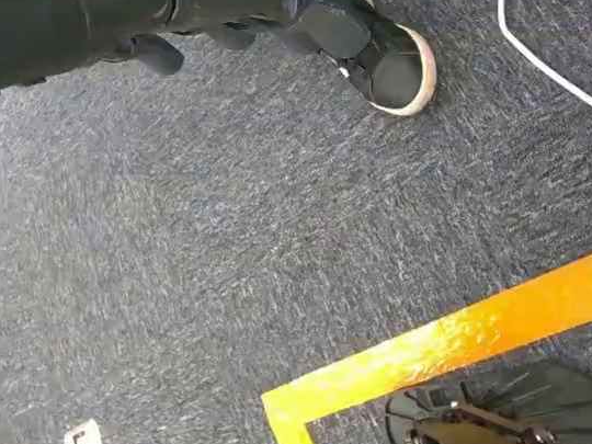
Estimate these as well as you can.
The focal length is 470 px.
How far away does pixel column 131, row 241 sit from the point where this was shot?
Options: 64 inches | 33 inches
33 inches
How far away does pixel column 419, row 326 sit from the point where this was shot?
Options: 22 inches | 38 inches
22 inches
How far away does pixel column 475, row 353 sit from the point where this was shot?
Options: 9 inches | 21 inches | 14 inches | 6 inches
21 inches
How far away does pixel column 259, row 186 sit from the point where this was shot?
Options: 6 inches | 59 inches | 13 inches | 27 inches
27 inches
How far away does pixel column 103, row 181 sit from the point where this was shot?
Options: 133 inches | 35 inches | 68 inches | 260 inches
35 inches
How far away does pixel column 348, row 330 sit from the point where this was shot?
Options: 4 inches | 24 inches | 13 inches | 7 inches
24 inches
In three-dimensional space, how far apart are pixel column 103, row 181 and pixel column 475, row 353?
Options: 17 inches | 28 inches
28 inches
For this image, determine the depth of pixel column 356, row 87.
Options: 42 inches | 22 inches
22 inches
